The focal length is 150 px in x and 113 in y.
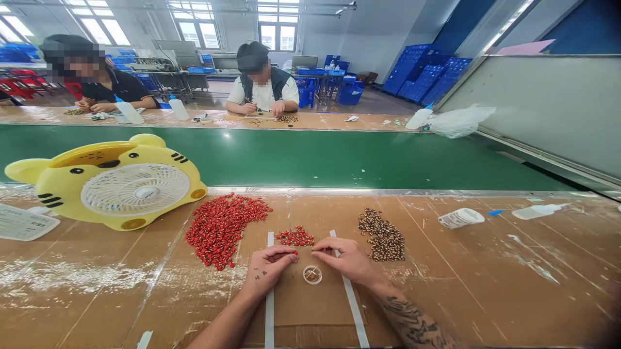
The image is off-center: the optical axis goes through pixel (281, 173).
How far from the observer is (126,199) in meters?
0.34

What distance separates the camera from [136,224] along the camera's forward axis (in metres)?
0.39

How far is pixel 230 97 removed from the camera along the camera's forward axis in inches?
47.97

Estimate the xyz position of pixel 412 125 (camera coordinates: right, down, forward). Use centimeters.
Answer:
(90.3, -43.6, 104.4)

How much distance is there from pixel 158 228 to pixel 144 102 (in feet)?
4.50

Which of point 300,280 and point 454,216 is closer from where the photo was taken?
point 300,280

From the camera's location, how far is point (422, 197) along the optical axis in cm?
54.1

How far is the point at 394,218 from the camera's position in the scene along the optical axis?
0.46 meters

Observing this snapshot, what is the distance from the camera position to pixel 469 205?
0.52 metres

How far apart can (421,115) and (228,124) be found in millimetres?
1264

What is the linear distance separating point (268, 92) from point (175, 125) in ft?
2.46

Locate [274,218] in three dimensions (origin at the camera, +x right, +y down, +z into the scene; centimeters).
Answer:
(-1.9, 17.6, 44.8)

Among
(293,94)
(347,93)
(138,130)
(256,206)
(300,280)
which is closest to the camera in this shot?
(300,280)

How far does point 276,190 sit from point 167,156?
0.34m

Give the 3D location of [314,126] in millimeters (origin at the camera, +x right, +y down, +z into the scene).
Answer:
(223, -411, 1012)

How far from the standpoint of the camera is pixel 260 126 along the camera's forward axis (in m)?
1.00

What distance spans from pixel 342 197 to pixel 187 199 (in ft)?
1.62

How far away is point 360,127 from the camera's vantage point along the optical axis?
1.03m

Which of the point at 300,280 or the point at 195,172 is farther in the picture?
the point at 195,172

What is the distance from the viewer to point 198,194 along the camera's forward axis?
1.555 ft

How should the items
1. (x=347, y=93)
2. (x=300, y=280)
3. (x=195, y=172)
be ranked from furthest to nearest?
(x=347, y=93), (x=195, y=172), (x=300, y=280)

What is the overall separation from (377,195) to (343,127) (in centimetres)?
70.2

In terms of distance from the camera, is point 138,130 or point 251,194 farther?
point 138,130
